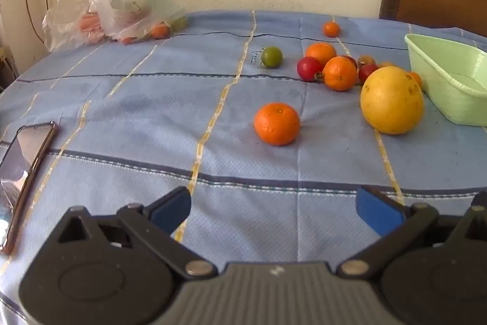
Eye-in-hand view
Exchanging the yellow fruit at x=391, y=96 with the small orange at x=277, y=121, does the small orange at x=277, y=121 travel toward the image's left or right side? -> Right
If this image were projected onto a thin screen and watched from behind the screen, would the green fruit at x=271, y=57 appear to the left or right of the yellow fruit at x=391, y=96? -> Right
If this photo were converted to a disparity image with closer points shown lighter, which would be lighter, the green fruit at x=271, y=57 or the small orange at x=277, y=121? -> The small orange
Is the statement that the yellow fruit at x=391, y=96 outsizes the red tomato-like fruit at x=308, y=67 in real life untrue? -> No
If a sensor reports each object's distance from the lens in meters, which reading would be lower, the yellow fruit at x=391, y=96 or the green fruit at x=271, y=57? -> The yellow fruit
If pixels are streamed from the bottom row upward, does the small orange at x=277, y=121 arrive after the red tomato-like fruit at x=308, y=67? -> No
